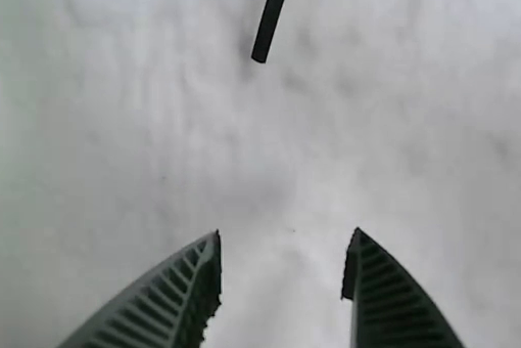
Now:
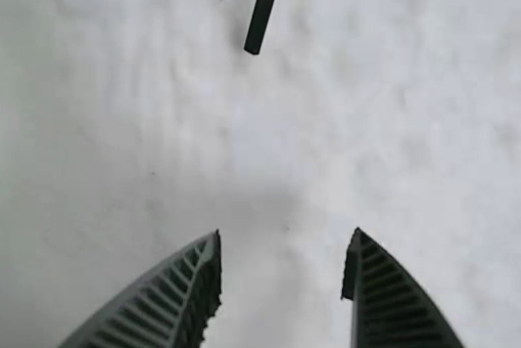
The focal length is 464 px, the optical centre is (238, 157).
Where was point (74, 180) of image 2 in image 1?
[86, 183]
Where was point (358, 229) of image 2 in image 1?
[357, 229]
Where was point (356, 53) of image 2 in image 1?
[357, 63]
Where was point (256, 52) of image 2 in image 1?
[263, 60]
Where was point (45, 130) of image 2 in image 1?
[59, 135]
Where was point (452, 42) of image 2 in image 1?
[449, 53]
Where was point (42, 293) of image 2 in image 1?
[55, 291]
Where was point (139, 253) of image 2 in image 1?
[149, 253]
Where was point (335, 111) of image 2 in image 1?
[337, 118]
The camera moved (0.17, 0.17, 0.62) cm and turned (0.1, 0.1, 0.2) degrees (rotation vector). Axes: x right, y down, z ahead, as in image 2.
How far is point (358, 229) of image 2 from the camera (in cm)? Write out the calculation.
In image 1: (357, 229)
Lens distortion: small
Corrected for the turn = (357, 229) rotated by (-0.1, -0.1, -0.2) degrees = (356, 229)
Parallax in x = 356 - 358 = -2 px, too small to triangulate
Depth ≈ 12.0 cm
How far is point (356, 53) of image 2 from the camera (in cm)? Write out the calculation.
In image 1: (357, 63)
Lens distortion: small
Corrected for the turn = (357, 63) rotated by (-0.1, -0.1, -0.2) degrees = (356, 63)
Parallax in y = 63 - 53 = 10 px
Pixels from centre = 63 - 157 = -94 px
Depth = (focal length · move down - pixels from centre · move ahead) / parallax = (464 · 0.17 - (-94) · 0.62) / 10 = (78.88 - (-58.28)) / 10 = 137.16 / 10 = 13.7 cm
